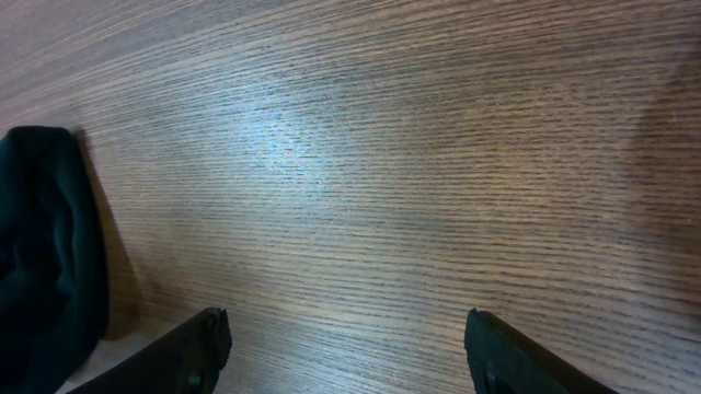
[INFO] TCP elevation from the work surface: 58mm
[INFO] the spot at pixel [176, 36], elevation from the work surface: 0mm
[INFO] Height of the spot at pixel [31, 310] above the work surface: 24mm
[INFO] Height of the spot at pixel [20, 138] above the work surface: 16mm
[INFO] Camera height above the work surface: 138mm
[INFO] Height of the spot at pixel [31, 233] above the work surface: 15mm
